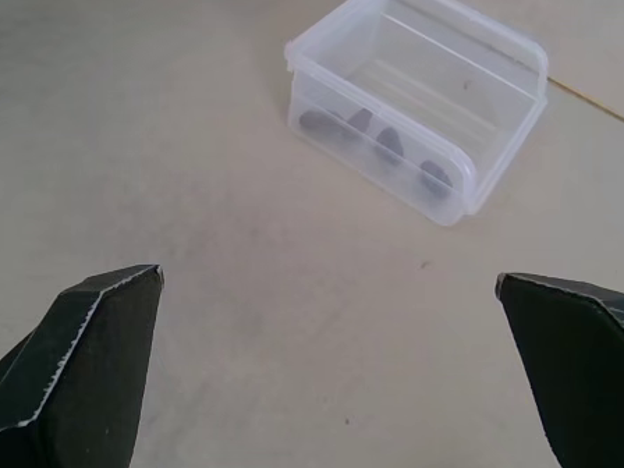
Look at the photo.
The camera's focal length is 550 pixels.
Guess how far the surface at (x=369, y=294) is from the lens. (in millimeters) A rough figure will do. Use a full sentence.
In this image, the depth of the surface at (x=369, y=294) is roughly 228 mm.
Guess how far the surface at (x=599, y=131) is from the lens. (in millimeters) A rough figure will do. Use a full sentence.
In this image, the depth of the surface at (x=599, y=131) is roughly 323 mm.
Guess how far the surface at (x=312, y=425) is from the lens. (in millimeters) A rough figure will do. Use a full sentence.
In this image, the depth of the surface at (x=312, y=425) is roughly 192 mm.
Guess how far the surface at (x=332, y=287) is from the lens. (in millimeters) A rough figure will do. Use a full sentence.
In this image, the depth of the surface at (x=332, y=287) is roughly 226 mm.
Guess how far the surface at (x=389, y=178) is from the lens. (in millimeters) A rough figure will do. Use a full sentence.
In this image, the depth of the surface at (x=389, y=178) is roughly 255 mm.
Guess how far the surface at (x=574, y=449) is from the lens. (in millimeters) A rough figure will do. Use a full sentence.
In this image, the depth of the surface at (x=574, y=449) is roughly 81 mm.
